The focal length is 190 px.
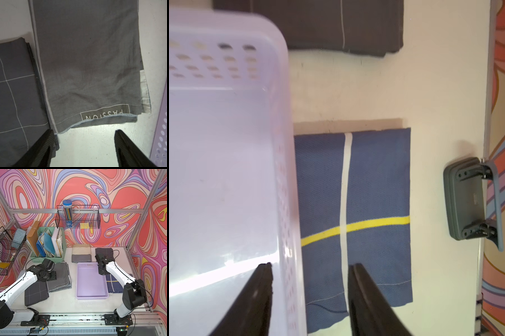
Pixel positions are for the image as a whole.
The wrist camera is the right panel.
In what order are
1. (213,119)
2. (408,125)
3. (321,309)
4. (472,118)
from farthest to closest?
1. (472,118)
2. (408,125)
3. (321,309)
4. (213,119)

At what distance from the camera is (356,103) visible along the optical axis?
21.8 centimetres

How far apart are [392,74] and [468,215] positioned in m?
0.211

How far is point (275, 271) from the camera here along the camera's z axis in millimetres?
203

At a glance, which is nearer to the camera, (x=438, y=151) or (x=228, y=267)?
(x=228, y=267)

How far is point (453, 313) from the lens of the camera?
1.068ft

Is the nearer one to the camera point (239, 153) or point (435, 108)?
point (239, 153)

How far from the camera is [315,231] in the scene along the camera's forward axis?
0.204 meters

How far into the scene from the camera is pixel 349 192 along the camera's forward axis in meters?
0.212

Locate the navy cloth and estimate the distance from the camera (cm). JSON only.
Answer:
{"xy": [374, 189], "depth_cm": 22.1}

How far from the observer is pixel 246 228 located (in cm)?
18.5

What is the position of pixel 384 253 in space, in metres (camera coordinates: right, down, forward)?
(0.057, 0.097, 0.237)

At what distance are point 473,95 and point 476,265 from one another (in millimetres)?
249

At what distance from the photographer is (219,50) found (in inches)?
4.41

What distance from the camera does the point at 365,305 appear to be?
0.071 metres

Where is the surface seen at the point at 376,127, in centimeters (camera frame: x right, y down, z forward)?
(4.5, -4.6, 23.1)

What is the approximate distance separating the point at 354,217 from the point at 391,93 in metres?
0.143

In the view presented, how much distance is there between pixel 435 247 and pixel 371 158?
0.572 feet
